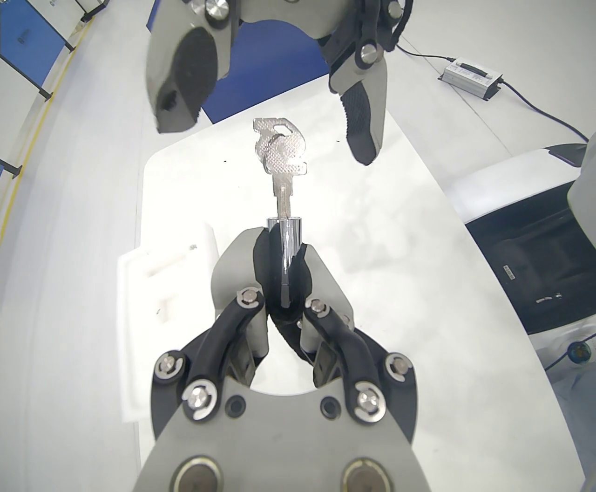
[request] Which is closer: point 403,34, the chrome lock cylinder at pixel 289,247? Return JSON.
[reply] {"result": "chrome lock cylinder at pixel 289,247"}
[request] Which is closer: the silver key at pixel 280,154, point 213,17? Return JSON.
[reply] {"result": "point 213,17"}
[request] Which is closer: point 453,300, point 311,43? Return JSON.
[reply] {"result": "point 453,300"}
[request] Which is closer: point 52,147, point 470,465? Return JSON.
[reply] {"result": "point 470,465"}
